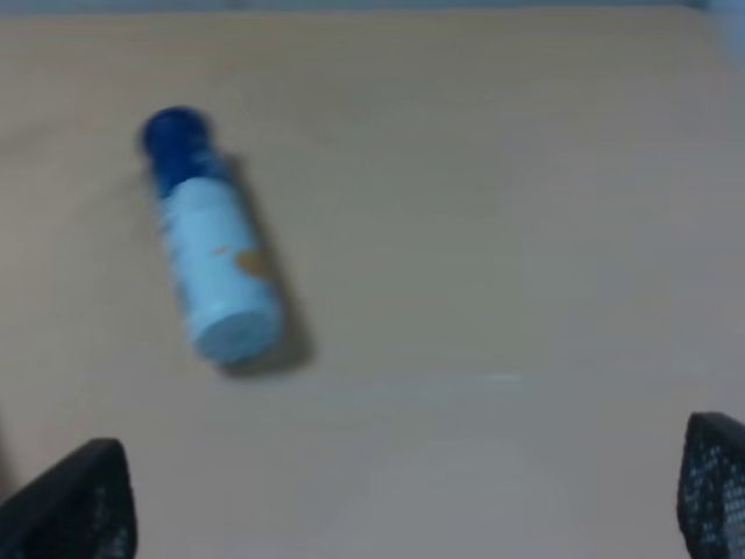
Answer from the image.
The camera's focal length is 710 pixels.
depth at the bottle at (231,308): 37.4 cm
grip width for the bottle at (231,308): 5.0 cm
